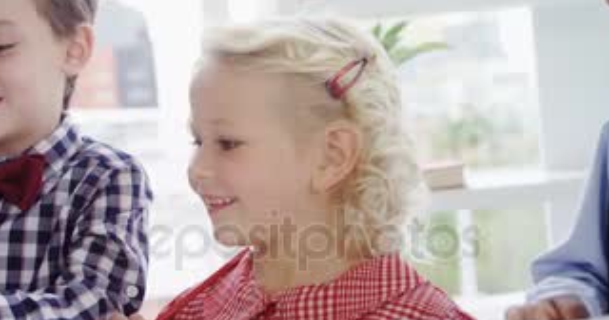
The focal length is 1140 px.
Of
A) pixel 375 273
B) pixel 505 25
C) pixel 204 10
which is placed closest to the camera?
pixel 375 273

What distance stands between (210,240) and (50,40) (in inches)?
39.4

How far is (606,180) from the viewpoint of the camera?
132 centimetres

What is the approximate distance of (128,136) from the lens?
2949mm

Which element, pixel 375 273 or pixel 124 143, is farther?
pixel 124 143

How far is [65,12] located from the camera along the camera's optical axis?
171 cm

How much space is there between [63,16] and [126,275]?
1.48ft

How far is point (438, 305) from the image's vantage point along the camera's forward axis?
142cm

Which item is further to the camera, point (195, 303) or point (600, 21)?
point (600, 21)

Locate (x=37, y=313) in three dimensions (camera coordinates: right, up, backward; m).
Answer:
(-0.32, -0.18, -1.38)

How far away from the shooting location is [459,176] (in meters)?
2.44

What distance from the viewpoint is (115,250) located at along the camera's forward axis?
1.48 meters

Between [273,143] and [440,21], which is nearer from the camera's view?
[273,143]

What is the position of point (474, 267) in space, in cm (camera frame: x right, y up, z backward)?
(47, -30, -318)

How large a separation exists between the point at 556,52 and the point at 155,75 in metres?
1.02

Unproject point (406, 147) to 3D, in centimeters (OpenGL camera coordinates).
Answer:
(14, 2, -160)

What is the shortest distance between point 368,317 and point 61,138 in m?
0.56

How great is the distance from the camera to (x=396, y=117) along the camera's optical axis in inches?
62.8

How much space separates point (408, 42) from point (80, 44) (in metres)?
1.33

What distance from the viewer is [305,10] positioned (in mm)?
2373

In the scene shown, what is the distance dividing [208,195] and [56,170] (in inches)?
11.4

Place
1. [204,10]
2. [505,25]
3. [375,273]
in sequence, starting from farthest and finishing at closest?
1. [505,25]
2. [204,10]
3. [375,273]

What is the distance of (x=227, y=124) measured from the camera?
1469 millimetres
